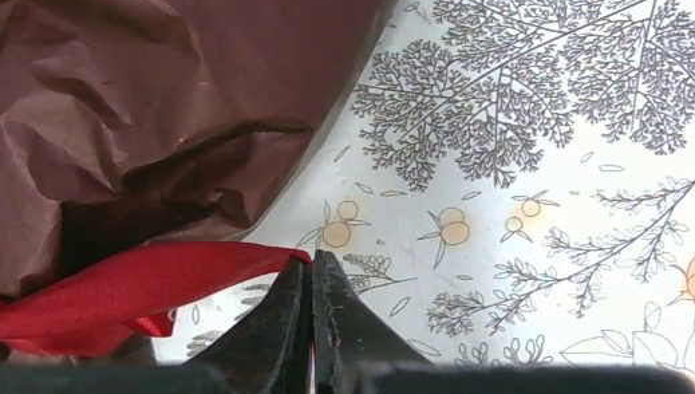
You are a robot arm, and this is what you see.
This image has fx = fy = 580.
<question>What distance separates the surface at (466, 115) from the camera? [centimetres]</question>
<answer>23.2cm.</answer>
<question>Report the depth value at the surface at (465, 145). [centimetres]</question>
<answer>23.2cm.</answer>
<question>What is the direct line distance between the surface at (694, 194) and the surface at (465, 145)? [centimetres]</question>
<answer>8.5cm.</answer>
<question>Which one is farther, camera-wise: the surface at (166, 34) or the surface at (694, 194)?</question>
<answer>The surface at (694, 194).</answer>
<question>the surface at (466, 19) vs the surface at (119, 207), which is further away</question>
<answer>The surface at (466, 19).</answer>
